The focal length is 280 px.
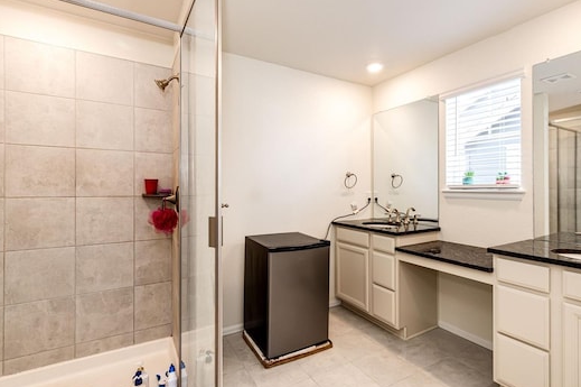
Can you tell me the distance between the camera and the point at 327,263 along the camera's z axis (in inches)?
89.3

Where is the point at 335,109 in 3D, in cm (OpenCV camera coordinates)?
(52, -94, 314)

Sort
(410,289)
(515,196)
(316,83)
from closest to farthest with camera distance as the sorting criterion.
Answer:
(515,196) → (410,289) → (316,83)

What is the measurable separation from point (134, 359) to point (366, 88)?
344cm

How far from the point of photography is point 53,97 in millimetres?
2091

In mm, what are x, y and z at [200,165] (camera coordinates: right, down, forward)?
(-421, -136, 1421)

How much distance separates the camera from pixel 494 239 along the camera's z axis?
210 cm

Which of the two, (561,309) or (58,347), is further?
(58,347)

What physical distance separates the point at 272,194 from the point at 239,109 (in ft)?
2.79

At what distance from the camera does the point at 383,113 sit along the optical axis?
3.20m

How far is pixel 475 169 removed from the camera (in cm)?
227

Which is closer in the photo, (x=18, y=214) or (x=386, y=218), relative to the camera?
(x=18, y=214)

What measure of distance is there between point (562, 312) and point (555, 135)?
1.20 m

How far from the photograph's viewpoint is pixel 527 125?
1.91m

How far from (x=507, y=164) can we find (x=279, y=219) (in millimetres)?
2012

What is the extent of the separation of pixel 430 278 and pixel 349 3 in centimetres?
234

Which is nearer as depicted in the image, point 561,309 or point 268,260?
point 561,309

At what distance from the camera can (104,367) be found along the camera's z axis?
7.12ft

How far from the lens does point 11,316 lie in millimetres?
2017

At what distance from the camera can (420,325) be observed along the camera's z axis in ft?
8.06

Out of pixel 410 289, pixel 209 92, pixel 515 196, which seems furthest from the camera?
pixel 410 289

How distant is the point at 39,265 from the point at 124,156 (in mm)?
891

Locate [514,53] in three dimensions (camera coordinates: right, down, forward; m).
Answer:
(1.68, -1.05, 1.96)
